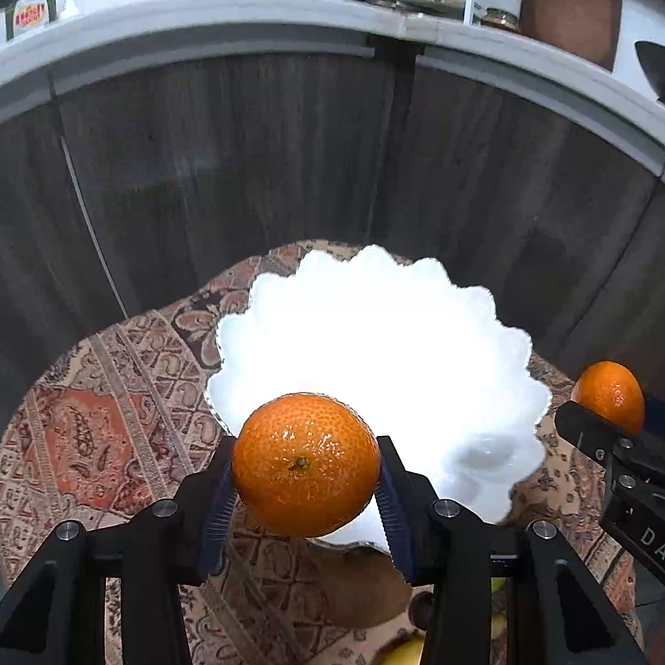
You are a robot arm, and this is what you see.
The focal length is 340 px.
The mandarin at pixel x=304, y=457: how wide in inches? 1.7 in
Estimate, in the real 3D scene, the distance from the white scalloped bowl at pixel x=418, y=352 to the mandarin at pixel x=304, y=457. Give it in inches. 10.7 in
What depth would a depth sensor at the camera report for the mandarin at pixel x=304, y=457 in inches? 3.5 in
